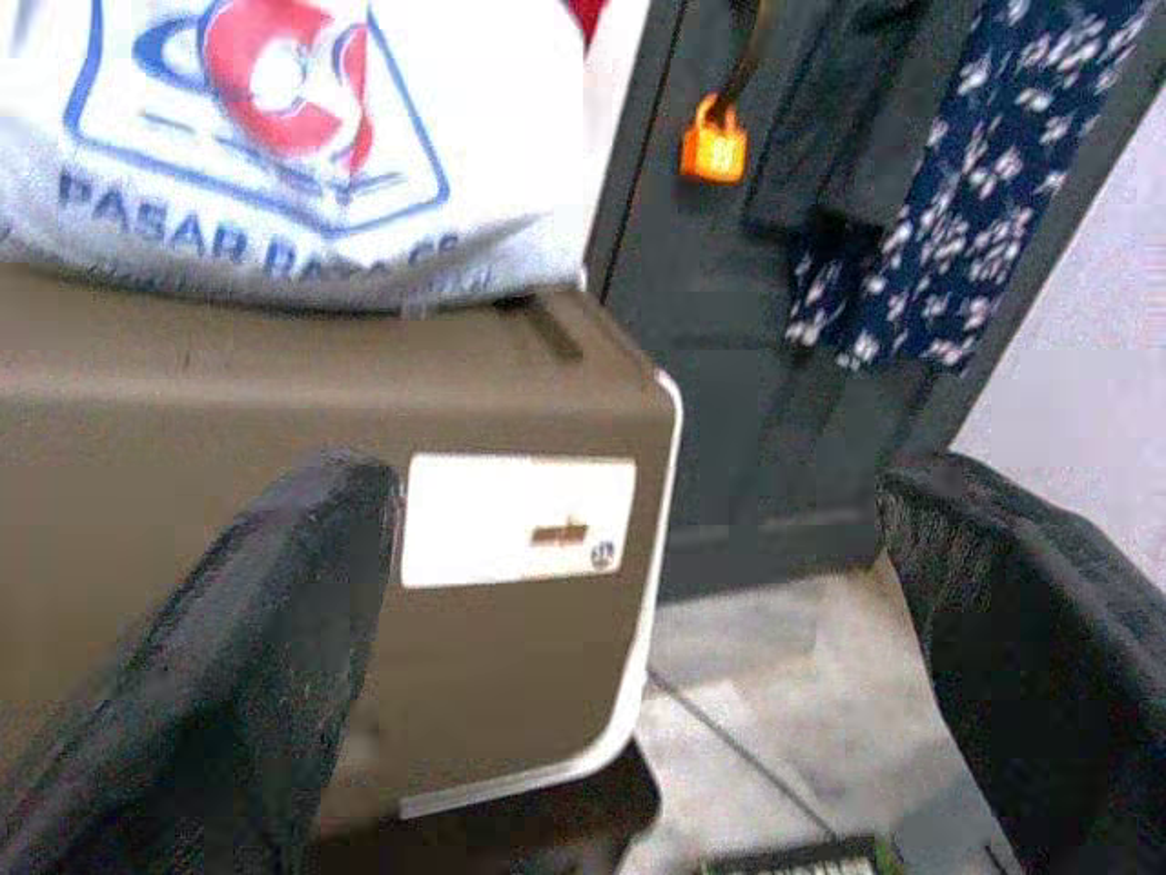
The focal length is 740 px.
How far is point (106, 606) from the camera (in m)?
0.252
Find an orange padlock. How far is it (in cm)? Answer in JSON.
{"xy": [715, 146], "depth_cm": 75.3}
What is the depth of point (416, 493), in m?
0.283
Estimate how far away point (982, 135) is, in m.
0.861
